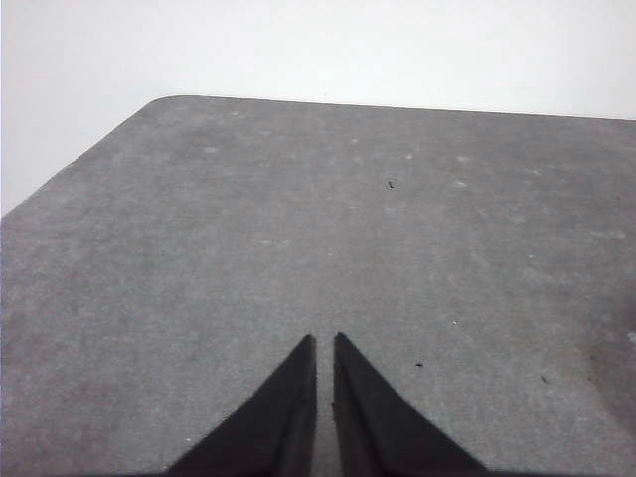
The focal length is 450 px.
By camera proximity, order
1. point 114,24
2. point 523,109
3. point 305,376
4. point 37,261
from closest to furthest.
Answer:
point 305,376, point 37,261, point 114,24, point 523,109

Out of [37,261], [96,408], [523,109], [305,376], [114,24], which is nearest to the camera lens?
[305,376]

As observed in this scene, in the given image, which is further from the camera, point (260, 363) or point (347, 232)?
point (347, 232)

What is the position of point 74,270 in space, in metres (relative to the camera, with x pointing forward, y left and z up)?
(0.337, 0.187, -0.024)

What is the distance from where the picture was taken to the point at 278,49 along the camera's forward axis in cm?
68.0

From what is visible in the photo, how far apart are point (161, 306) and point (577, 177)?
0.465m

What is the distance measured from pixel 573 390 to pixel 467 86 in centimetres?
55.1

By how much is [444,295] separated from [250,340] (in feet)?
0.468

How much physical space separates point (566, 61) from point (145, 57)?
2.068 feet

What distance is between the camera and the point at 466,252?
37.8 cm

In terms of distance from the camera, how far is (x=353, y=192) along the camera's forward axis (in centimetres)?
46.5

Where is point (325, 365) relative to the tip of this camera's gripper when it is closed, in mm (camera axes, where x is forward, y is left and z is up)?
(147, 1, -46)

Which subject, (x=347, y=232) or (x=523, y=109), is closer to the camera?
(x=347, y=232)

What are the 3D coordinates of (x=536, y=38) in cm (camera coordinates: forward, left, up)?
(66.0, -30.6, 29.2)

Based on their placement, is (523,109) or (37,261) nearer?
(37,261)

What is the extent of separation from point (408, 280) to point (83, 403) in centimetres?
22.4

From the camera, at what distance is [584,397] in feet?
0.851

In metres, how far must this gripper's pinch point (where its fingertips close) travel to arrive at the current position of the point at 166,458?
0.144

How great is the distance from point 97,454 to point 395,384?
0.514ft

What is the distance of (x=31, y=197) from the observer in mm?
427

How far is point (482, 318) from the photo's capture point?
1.020 feet

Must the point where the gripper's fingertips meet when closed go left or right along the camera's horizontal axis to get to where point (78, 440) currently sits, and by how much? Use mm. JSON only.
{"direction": "left", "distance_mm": 123}

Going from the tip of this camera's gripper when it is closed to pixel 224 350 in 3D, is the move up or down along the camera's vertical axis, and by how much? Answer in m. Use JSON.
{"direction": "down", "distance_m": 0.039}

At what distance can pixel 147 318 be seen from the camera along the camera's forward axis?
29.8cm

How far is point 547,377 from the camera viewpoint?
0.890 feet

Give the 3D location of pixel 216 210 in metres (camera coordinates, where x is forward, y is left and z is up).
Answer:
(0.421, 0.102, 0.027)

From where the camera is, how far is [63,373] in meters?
0.258
